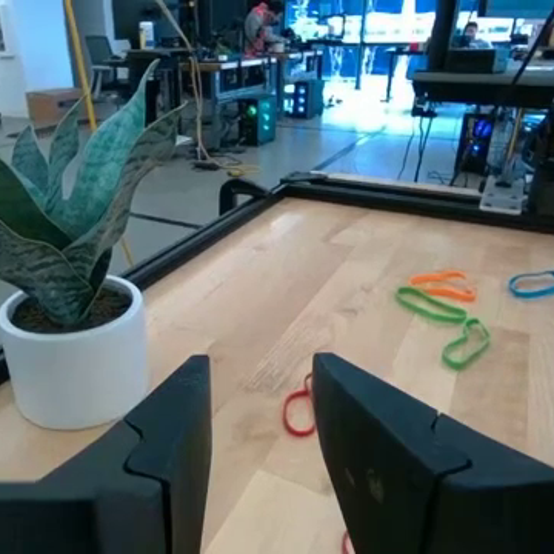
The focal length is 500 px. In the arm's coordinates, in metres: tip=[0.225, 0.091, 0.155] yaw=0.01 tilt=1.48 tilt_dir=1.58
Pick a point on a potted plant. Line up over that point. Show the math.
Potted plant: at (45, 236)
Where the gripper would land: below the picture
Error right in the picture ≈ -0.104 m
Error up in the picture ≈ 0.175 m
Picture right, in the arm's axes = (cos(yaw), sin(yaw)) = (cos(0.01), sin(0.01)) = (1.000, 0.010)
Picture up, in the arm's axes = (-sin(yaw), cos(yaw)) = (-0.010, 1.000)
Move = error right * picture right + error up * picture up = -0.104 * (1.000, 0.010) + 0.175 * (-0.010, 1.000) = (-0.106, 0.174) m
New position = tip + move = (0.225, 0.091) + (-0.106, 0.174) = (0.119, 0.265) m
Distance to move = sqrt((-0.106)^2 + 0.174^2) = 0.204 m
Lined up before moving (within 0.02 m)? 0.204 >= 0.02, so no
